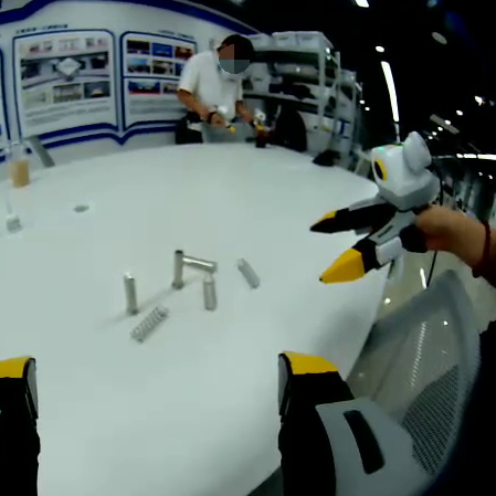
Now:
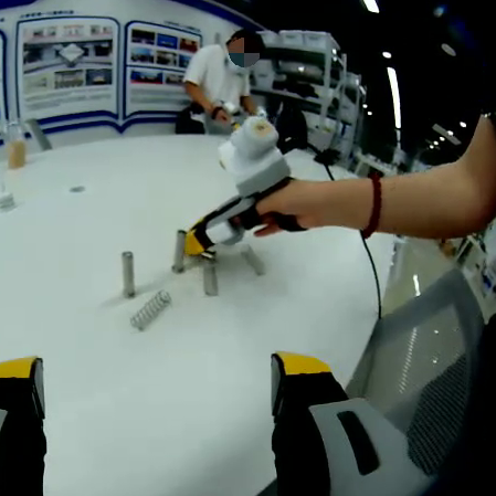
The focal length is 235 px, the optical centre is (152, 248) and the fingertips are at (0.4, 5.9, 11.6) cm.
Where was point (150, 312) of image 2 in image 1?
[149, 325]
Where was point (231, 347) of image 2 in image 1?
[228, 356]
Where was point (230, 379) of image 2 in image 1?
[228, 385]
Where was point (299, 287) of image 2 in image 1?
[294, 297]
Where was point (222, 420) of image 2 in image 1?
[221, 422]
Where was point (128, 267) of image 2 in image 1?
[130, 287]
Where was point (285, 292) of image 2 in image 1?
[280, 302]
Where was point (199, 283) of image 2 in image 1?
[198, 298]
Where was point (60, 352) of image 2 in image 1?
[63, 367]
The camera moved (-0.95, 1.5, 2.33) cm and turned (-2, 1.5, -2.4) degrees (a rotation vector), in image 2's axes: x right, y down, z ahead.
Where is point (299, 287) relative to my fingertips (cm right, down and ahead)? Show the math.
In image 1: (294, 297)
Lens distortion: too large to triangulate
Depth ≈ 27.9 cm
Right of the camera ≈ 20.6 cm
Down from the camera ≈ 5.5 cm
From the fingertips = (right, down, depth) - fingertips = (20.6, 5.5, 27.9) - (0.4, 5.9, 11.6) = (20.2, -0.4, 16.3) cm
Would the fingertips close on that exact spot? no
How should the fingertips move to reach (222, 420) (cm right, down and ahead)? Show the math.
In image 1: (221, 422)
Lens distortion: too large to triangulate
Depth ≈ 15.2 cm
Right of the camera ≈ 5.9 cm
Down from the camera ≈ 14.4 cm
From the fingertips = (right, down, depth) - fingertips = (5.9, 14.4, 15.2) - (0.4, 5.9, 11.6) = (5.5, 8.5, 3.6) cm
Would the fingertips close on that exact spot? no
